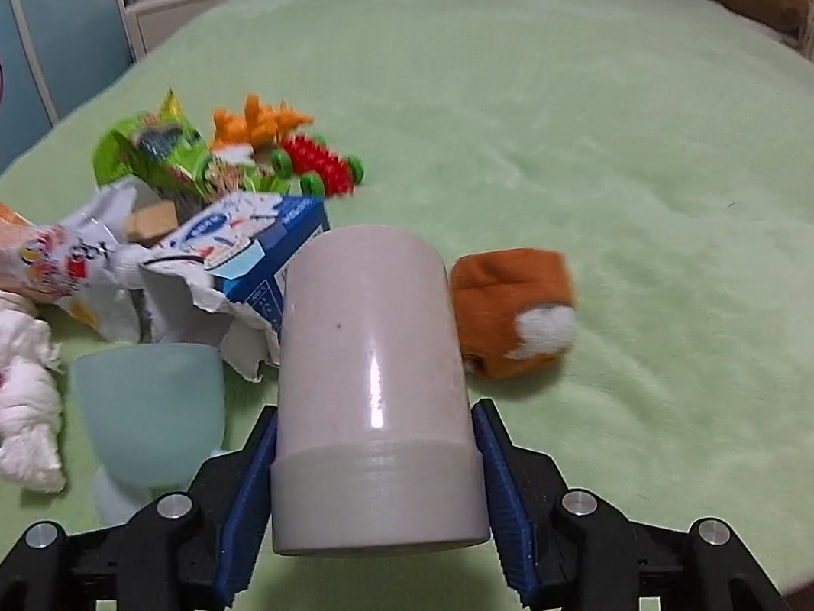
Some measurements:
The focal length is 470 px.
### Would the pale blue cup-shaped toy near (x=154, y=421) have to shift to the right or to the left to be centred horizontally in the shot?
right

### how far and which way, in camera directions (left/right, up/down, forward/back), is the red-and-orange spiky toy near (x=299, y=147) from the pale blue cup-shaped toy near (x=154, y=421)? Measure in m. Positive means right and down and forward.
(+0.025, -0.149, +0.156)

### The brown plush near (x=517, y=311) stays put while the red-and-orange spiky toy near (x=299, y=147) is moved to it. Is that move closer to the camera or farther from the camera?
closer

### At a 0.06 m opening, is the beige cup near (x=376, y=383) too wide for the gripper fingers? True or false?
False

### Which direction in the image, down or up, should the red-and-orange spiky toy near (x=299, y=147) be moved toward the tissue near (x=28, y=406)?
down

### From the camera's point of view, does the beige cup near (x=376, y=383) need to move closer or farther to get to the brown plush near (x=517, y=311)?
farther

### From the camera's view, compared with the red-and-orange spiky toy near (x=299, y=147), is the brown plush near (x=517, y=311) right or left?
right

